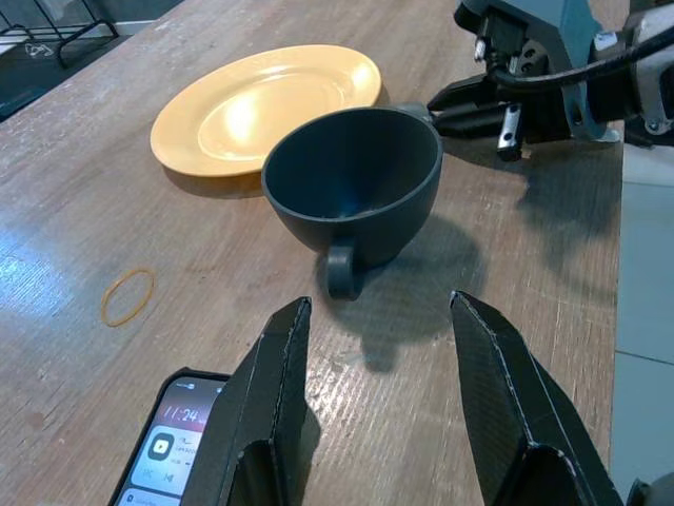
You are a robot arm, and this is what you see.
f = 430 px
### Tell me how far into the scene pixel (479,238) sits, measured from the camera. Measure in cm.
26.6 cm

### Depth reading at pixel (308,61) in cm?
44.8 cm

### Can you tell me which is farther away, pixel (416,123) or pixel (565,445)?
pixel (416,123)

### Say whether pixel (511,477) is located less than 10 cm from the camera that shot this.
yep

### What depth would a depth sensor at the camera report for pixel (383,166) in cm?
27.0 cm

